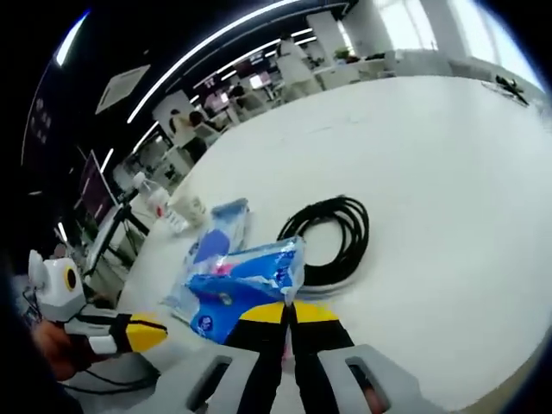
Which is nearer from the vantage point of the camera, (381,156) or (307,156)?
(381,156)

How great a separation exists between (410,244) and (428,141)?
237 mm

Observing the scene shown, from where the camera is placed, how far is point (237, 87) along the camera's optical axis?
2531 millimetres

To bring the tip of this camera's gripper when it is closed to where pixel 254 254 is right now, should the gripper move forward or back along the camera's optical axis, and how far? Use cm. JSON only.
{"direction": "forward", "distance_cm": 2.7}

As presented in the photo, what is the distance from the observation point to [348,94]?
633mm

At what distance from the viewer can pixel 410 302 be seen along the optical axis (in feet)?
0.403

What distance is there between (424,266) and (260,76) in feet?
11.582

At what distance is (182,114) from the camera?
247.4cm

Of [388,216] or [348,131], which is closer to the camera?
[388,216]

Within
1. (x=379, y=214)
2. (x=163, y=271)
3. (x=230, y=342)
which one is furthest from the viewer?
(x=163, y=271)

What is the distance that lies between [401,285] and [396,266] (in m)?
0.021

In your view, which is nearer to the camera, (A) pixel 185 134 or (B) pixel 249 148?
(B) pixel 249 148

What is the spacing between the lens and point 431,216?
0.164 metres

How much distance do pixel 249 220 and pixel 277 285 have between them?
196 millimetres

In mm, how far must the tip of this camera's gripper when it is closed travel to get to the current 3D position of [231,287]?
57

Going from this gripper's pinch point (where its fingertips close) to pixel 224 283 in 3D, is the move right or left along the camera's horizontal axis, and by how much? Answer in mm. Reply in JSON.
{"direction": "left", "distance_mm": 62}

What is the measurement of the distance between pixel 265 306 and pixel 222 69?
377.1 cm

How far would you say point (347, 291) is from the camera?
0.162 m

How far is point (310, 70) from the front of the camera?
6.563 ft

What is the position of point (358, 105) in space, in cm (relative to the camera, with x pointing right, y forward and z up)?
(24.5, 48.5, 36.0)

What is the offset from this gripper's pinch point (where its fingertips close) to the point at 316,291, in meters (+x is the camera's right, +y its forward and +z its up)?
(0.023, 0.047, -0.024)

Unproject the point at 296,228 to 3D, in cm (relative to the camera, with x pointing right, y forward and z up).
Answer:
(1.6, 23.2, -1.6)

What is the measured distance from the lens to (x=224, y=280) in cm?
14.4

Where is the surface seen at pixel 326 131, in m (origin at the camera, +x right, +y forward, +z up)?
(0.109, 0.424, 0.214)

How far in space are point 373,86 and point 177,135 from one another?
10.406 ft

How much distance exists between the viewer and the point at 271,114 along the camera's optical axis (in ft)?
2.851

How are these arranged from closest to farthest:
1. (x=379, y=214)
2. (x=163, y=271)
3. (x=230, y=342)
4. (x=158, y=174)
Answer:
(x=230, y=342), (x=379, y=214), (x=163, y=271), (x=158, y=174)
